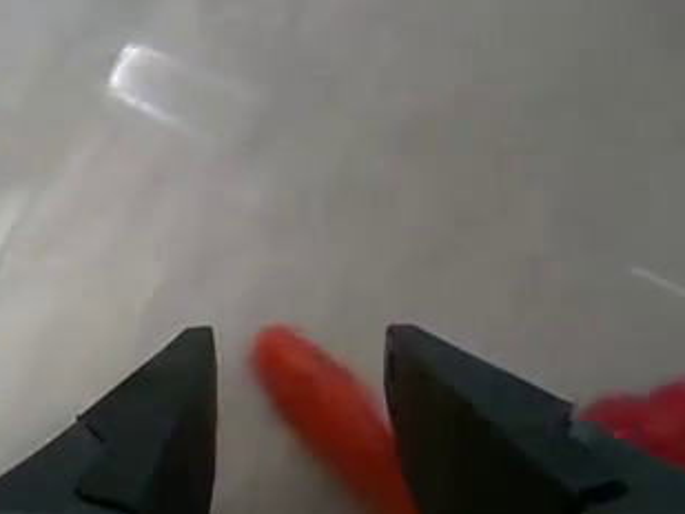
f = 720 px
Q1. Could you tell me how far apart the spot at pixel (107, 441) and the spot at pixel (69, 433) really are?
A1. approx. 0.5 centimeters

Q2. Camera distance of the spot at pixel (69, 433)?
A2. approx. 6.7 centimeters

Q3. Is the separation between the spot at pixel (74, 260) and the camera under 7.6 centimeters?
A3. no

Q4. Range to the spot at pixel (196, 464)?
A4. approx. 8.4 centimeters

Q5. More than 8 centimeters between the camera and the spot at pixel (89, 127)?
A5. yes

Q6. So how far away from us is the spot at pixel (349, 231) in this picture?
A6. approx. 14.3 centimeters

